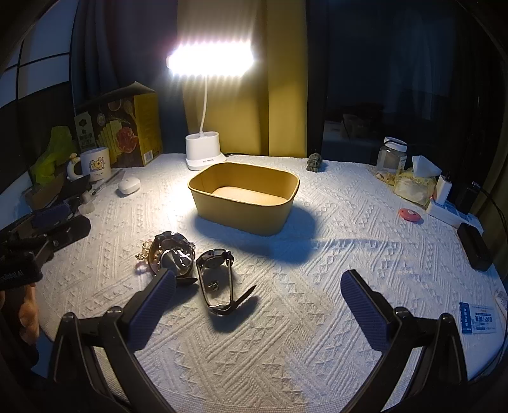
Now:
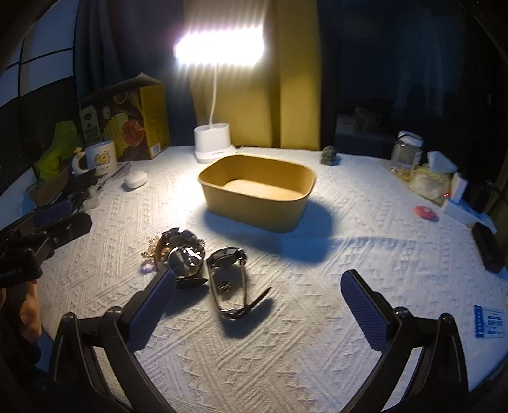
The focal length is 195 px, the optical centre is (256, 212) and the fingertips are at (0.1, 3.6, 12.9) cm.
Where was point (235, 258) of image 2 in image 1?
[223, 259]
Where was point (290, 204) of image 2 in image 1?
[275, 209]
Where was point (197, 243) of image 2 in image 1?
[188, 246]
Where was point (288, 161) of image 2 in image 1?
[275, 168]
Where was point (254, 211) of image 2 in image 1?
[241, 215]
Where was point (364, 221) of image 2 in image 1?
[347, 224]
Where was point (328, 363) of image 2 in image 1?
[311, 356]
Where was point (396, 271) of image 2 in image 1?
[377, 270]
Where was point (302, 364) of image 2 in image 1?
[286, 356]
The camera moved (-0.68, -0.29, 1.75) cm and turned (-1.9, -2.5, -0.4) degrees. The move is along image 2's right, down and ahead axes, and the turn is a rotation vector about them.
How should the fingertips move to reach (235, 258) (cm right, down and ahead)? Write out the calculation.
Match in image 1: (223, 259)
Lens distortion: small
Corrected for the turn = (223, 259) rotated by (1.9, 2.5, 0.4) degrees = (232, 252)
Parallax in y = 252 − 258 = -6 px, too small to triangulate
Depth by eye ≈ 20.5 cm
Right of the camera ≈ -2.2 cm
Down from the camera ≈ 5.0 cm
Offset = (right, down, depth) − fingertips = (-2.2, 5.0, 20.5) − (0.1, 3.6, 12.9) = (-2.3, 1.4, 7.6) cm
Would closing now pinch that exact spot? no
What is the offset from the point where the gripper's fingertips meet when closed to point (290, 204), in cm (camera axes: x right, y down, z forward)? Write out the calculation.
Match in image 1: (275, 209)
Lens distortion: small
Corrected for the turn = (275, 209) rotated by (1.9, 2.5, 0.4) degrees = (284, 203)
Parallax in x = 284 − 290 = -6 px, too small to triangulate
Depth by eye ≈ 22.2 cm
Right of the camera = (x − centre x) × depth / focal length = (290 − 256) × 22.2 / 195 = 3.9 cm
Down from the camera = (y − centre y) × depth / focal length = (204 − 212) × 22.2 / 195 = -0.9 cm
Offset = (right, down, depth) − fingertips = (3.9, -0.9, 22.2) − (0.1, 3.6, 12.9) = (3.8, -4.5, 9.3) cm
Would closing now pinch that exact spot? no
